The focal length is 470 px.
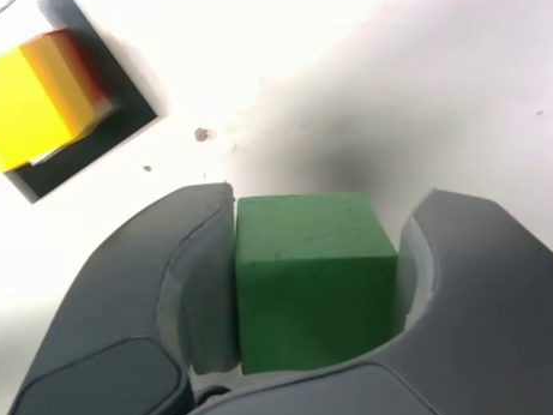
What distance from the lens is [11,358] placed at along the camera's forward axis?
31.7cm

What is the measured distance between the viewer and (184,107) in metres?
0.265

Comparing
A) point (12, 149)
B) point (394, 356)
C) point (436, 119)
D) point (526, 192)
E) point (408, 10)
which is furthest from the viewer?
point (526, 192)

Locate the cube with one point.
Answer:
(317, 283)

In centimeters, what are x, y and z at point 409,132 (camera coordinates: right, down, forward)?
(7.9, -4.4, 29.0)

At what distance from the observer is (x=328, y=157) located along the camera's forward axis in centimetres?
28.9

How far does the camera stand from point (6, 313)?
11.91 inches

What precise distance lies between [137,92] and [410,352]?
23.1 cm

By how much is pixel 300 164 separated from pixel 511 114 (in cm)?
12.8

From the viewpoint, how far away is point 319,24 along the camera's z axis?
25.8cm

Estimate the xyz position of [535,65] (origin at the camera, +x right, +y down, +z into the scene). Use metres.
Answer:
(0.147, -0.081, 0.284)

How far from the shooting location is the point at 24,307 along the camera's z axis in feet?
0.993

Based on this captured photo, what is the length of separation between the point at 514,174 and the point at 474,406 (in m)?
0.284

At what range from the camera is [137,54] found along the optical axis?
251mm

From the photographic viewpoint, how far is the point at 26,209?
276 millimetres

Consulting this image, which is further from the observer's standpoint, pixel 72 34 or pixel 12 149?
pixel 72 34

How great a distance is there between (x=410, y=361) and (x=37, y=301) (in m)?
0.301

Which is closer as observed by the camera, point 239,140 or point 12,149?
point 12,149
